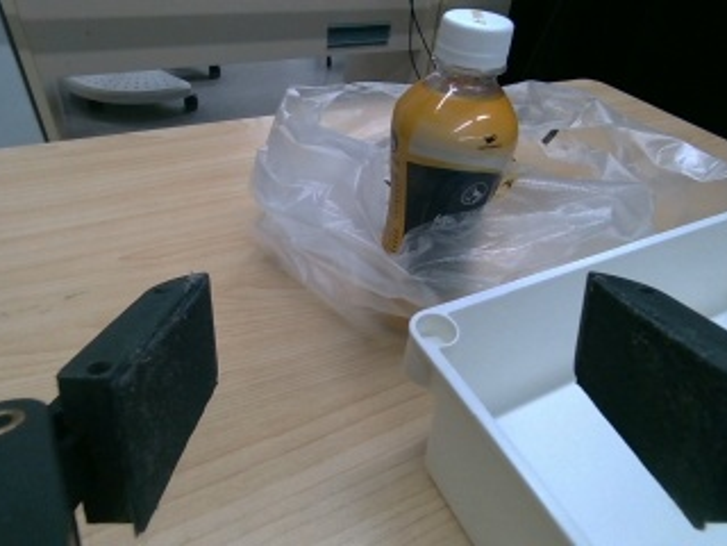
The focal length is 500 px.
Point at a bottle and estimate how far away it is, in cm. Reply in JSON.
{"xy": [453, 114], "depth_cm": 20.8}
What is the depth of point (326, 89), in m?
0.354
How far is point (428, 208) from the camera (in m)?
0.233
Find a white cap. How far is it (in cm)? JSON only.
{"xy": [473, 39], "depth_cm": 19.5}
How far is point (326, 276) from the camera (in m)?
0.255
